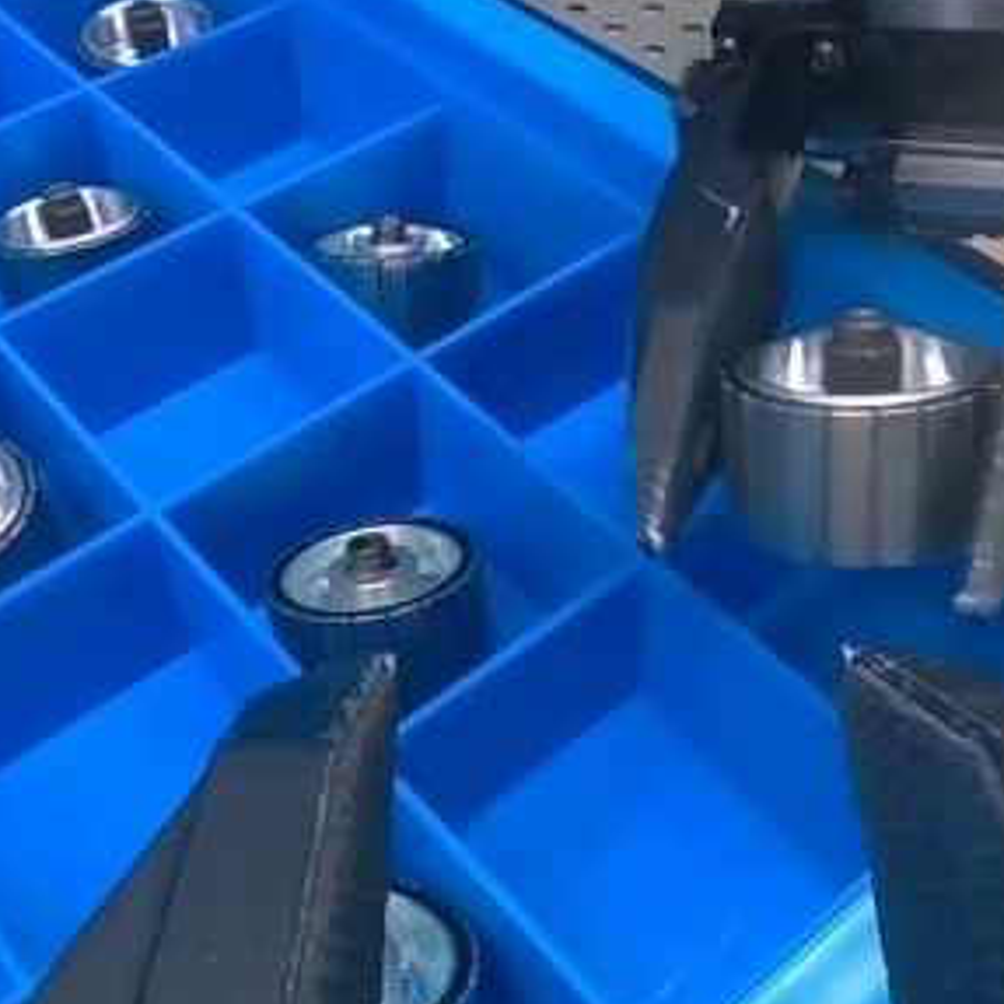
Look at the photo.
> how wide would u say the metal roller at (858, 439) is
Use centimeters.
about 3.2 cm
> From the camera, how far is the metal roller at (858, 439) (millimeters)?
about 163 mm
